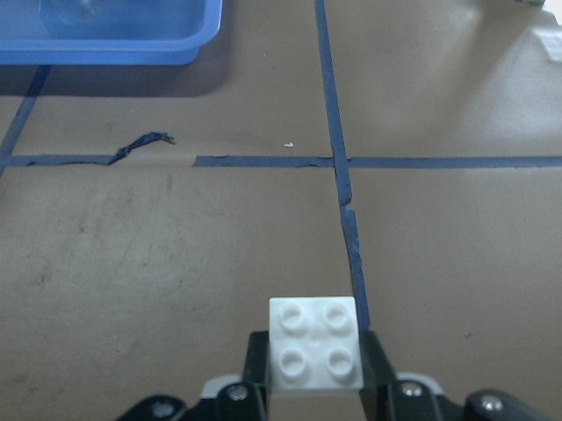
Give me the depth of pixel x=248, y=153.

0.295 m, roughly.

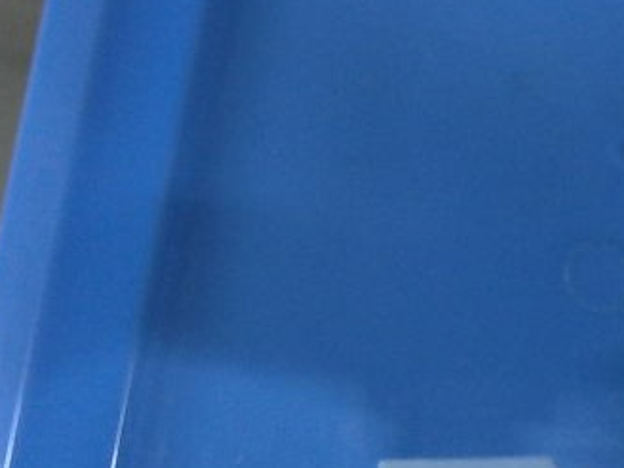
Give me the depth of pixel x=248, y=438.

0.220 m, roughly.

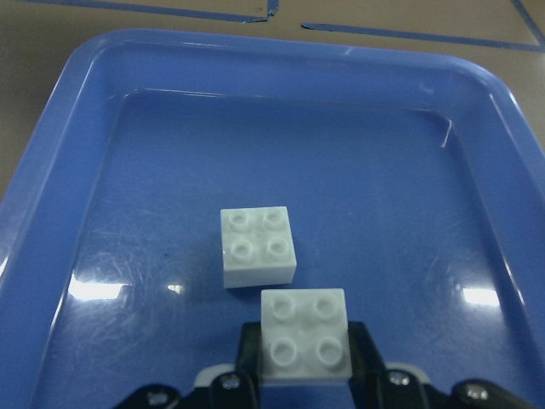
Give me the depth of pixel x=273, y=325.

0.143 m, roughly.

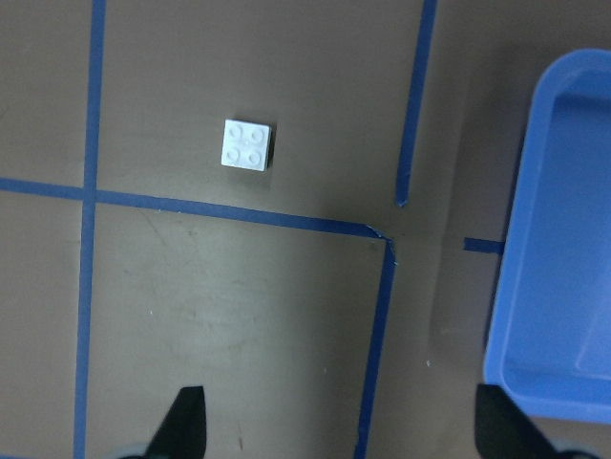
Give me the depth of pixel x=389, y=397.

0.374 m, roughly.

